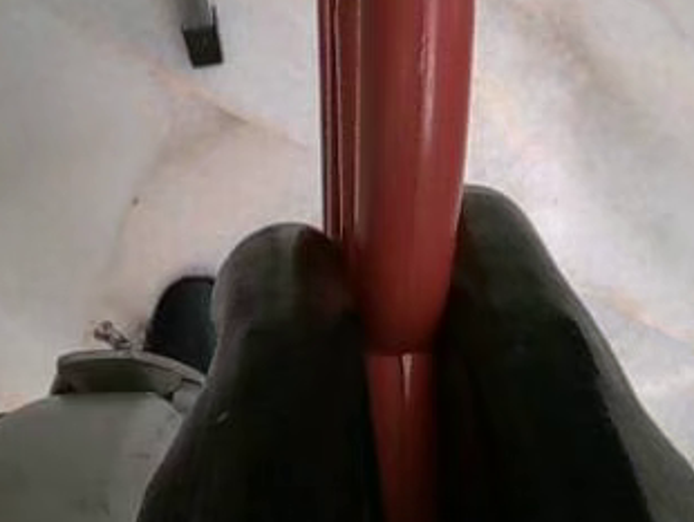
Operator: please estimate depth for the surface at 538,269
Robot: 8.0 centimeters.
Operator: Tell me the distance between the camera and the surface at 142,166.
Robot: 61.7 centimeters.
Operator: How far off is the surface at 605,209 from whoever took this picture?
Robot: 64.9 centimeters.
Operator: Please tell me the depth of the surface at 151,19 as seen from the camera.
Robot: 61.1 centimeters.
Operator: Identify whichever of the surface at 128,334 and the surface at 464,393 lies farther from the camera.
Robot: The surface at 128,334.
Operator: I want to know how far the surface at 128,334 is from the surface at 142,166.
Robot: 11.8 centimeters.
